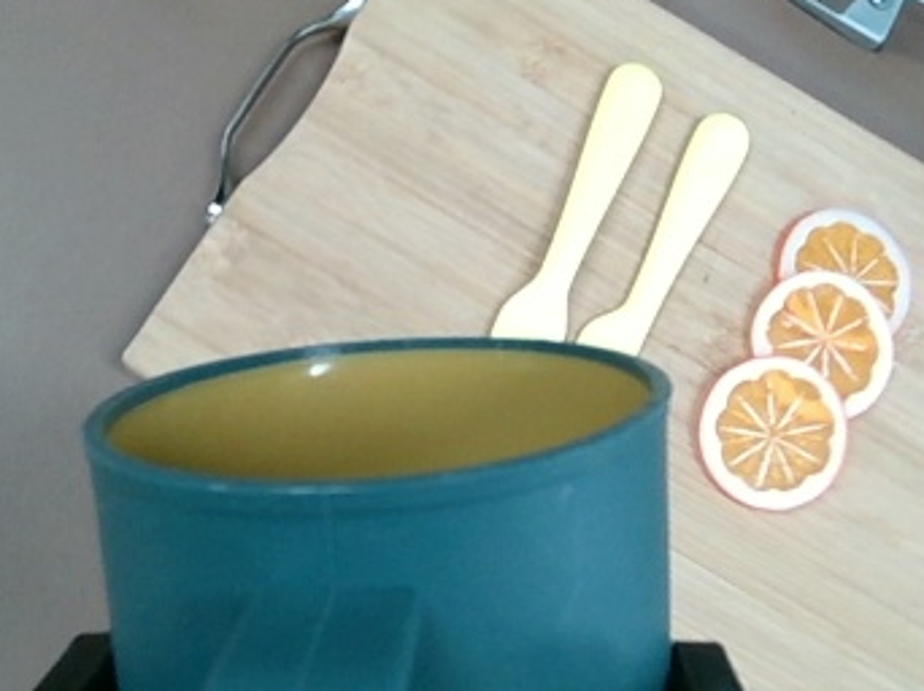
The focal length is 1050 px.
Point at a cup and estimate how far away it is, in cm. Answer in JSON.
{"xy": [387, 549], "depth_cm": 11.1}
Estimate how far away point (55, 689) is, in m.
0.136
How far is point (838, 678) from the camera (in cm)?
37.8
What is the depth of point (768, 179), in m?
0.422
